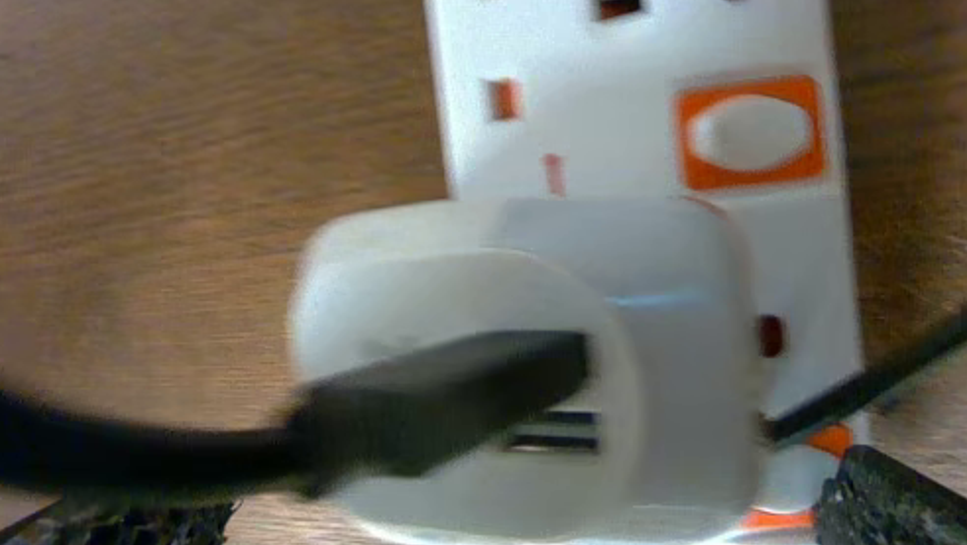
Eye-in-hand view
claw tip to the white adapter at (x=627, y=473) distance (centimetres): 2.7
